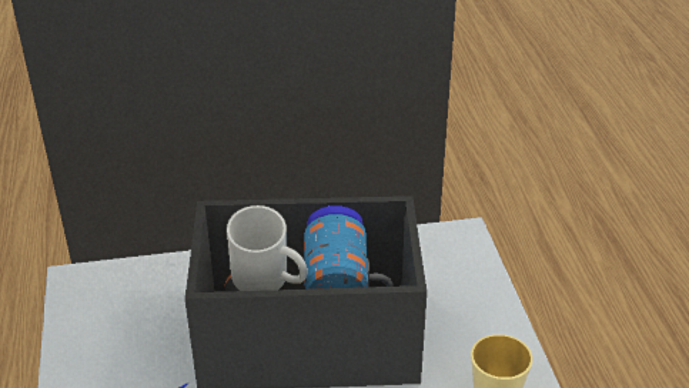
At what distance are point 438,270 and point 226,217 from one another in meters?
0.35

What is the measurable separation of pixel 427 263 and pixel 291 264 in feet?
0.74

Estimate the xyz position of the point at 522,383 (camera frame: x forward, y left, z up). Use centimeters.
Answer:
(125.7, -22.8, -24.2)

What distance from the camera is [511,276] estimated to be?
2479 millimetres

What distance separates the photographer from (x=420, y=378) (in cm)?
133.5

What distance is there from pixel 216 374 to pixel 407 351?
0.25 metres

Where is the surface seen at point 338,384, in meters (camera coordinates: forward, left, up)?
(1.335, 0.008, -0.257)

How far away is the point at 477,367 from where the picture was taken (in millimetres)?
1249

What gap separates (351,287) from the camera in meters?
1.28

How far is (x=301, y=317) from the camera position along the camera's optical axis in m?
1.26

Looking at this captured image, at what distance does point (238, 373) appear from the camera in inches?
51.72

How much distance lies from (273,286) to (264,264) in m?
0.06

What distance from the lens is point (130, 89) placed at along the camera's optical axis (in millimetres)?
1691

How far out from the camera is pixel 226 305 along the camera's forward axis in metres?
1.24

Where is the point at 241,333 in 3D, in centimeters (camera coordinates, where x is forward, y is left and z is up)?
(127.0, 13.1, -17.7)

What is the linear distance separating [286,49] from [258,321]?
1.956ft

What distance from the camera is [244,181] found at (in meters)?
1.84
